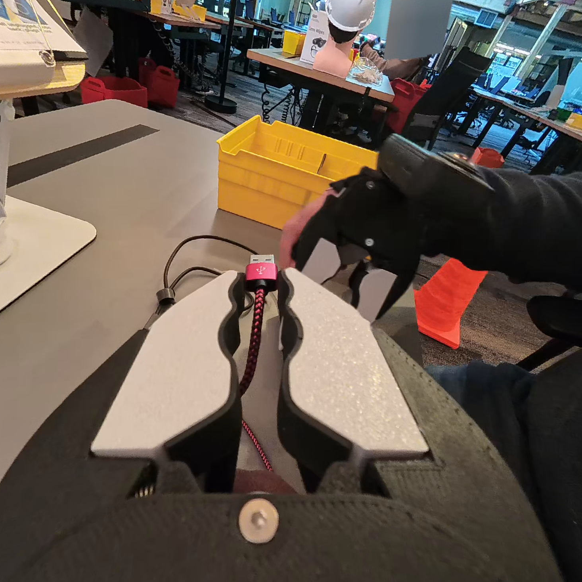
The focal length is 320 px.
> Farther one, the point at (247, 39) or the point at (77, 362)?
the point at (247, 39)
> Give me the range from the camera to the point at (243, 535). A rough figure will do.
roughly 5 centimeters
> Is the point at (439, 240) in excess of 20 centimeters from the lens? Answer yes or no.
yes
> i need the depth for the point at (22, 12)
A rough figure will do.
roughly 27 centimeters
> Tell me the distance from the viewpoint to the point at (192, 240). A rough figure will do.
roughly 42 centimeters
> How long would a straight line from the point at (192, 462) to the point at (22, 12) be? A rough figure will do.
roughly 41 centimeters
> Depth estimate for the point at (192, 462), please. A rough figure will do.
roughly 7 centimeters
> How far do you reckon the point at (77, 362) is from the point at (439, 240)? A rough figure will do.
roughly 35 centimeters
